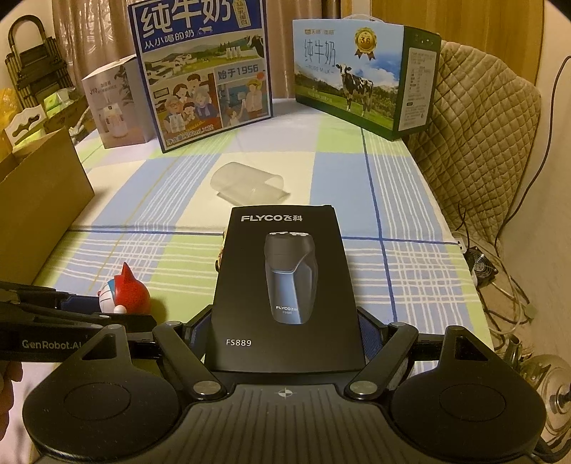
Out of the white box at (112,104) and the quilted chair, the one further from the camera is the quilted chair.
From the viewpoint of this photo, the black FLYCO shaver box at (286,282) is 135 mm away.
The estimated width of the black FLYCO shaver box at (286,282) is 69 mm.
